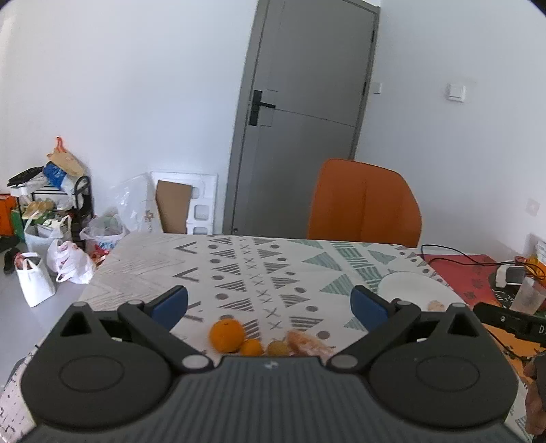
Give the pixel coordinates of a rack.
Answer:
(86, 196)

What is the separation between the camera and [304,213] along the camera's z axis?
189.9cm

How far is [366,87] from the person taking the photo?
61.17 inches

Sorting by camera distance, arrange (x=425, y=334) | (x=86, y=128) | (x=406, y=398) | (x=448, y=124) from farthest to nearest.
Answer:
(x=86, y=128) → (x=448, y=124) → (x=425, y=334) → (x=406, y=398)

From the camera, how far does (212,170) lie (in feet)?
5.368

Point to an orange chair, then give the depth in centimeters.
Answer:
(363, 201), 86.9 centimeters

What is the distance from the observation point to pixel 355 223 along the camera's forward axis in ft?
2.818

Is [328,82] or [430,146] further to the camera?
[328,82]

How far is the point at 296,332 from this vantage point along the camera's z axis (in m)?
0.308

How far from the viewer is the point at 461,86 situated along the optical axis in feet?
2.574

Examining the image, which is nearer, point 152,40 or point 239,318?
point 239,318

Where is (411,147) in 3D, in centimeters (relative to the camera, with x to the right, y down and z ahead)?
(77.7, -45.2, 121.0)

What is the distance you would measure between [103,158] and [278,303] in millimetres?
1674

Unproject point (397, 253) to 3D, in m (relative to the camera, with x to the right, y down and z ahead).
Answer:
(0.321, 0.064, 0.593)

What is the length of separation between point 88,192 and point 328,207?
162.7cm

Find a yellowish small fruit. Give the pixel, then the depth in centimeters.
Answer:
(278, 348), 27.1 centimeters

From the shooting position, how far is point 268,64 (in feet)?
4.551

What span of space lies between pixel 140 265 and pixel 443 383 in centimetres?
43.7

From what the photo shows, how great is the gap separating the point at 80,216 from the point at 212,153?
39.52 inches

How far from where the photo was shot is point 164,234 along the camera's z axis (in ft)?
1.621

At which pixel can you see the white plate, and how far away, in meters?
(409,290), 0.419 meters
